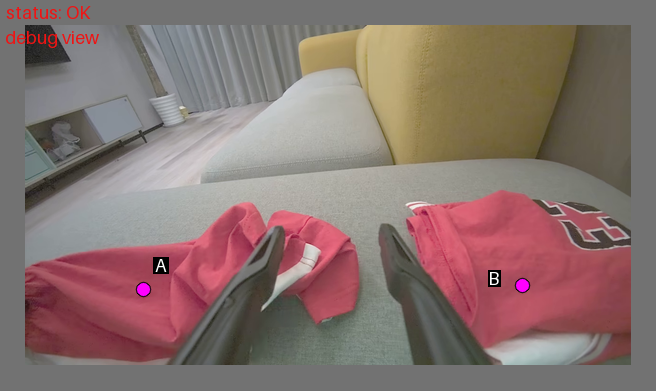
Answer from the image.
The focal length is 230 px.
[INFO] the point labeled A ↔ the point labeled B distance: 29.5 centimeters
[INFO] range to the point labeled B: 17.0 centimeters
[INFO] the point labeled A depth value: 18.4 centimeters
